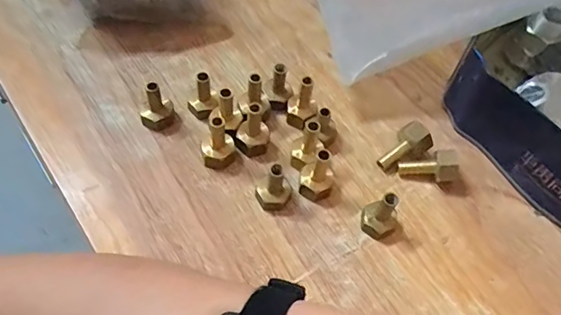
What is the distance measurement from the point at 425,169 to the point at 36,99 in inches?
11.72

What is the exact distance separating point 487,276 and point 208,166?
0.206 m

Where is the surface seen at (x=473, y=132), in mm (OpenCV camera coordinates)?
(151, -19, 376)

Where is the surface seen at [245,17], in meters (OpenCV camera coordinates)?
(-0.030, -0.124, 0.438)

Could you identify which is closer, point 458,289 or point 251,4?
point 458,289

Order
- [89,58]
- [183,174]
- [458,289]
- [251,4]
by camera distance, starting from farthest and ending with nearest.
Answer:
1. [251,4]
2. [89,58]
3. [183,174]
4. [458,289]

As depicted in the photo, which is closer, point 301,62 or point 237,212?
point 237,212

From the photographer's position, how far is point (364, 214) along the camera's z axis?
332 millimetres

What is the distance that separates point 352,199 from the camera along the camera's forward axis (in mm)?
347

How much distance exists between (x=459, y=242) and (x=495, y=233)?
0.095ft

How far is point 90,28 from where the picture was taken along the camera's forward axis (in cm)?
40.8

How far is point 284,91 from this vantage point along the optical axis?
0.374m

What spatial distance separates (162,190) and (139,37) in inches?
5.66

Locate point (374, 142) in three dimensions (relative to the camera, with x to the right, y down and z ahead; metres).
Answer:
(0.073, -0.012, 0.377)

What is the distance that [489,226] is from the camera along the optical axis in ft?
1.122

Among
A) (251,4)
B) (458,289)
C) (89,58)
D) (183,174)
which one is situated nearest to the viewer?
(458,289)

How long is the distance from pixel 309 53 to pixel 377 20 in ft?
0.218

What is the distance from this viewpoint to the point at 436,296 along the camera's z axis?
31.0 centimetres

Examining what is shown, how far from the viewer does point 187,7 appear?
404 mm

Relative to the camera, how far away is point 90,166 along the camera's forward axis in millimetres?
346

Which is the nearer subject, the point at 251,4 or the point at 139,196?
the point at 139,196

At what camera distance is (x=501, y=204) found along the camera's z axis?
1.155ft

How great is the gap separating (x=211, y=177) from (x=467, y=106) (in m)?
0.202
